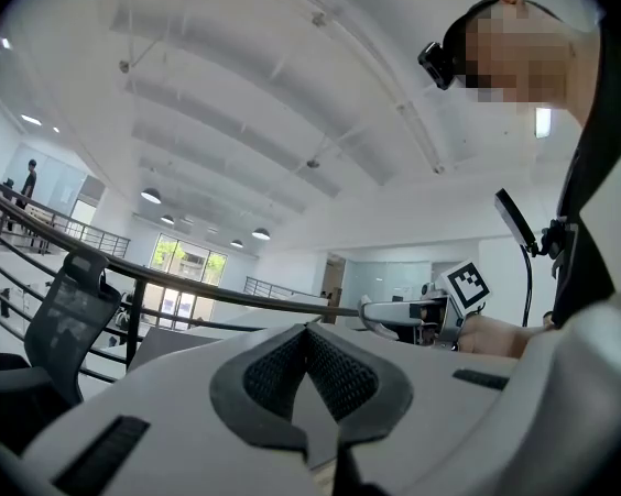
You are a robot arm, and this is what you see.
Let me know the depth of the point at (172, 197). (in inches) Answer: 217.6 inches
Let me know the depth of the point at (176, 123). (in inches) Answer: 102.5 inches
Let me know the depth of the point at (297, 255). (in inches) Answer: 223.0 inches
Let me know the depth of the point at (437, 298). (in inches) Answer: 8.1 inches
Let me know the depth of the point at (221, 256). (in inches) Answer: 278.9 inches
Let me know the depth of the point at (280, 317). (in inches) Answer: 110.5 inches
